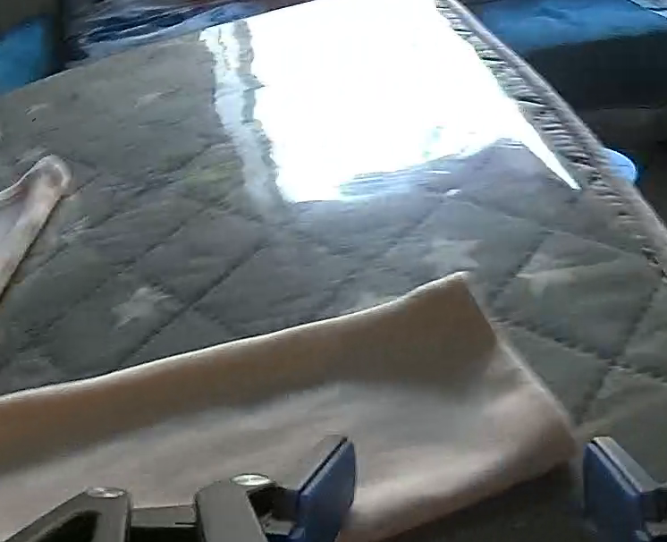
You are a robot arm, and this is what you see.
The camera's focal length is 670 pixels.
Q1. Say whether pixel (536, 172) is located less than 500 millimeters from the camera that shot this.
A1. Yes

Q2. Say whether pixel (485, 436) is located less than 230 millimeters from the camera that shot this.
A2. Yes

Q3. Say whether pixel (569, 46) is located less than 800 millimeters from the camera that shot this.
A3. No

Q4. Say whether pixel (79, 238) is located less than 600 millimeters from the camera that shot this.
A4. Yes

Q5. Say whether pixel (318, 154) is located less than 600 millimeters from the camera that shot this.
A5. Yes

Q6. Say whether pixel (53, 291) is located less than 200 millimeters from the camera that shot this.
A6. No

